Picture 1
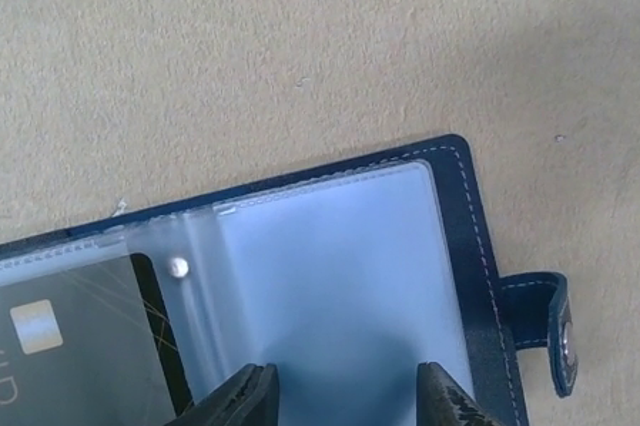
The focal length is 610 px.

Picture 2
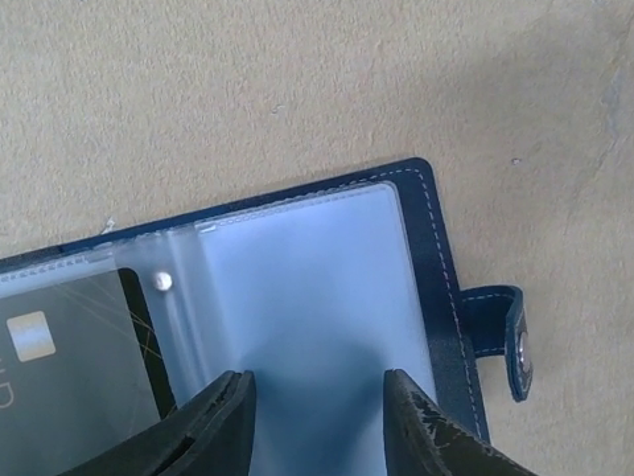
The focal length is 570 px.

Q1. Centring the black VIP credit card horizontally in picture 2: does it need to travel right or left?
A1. Right.

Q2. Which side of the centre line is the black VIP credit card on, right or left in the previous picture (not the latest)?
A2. Left.

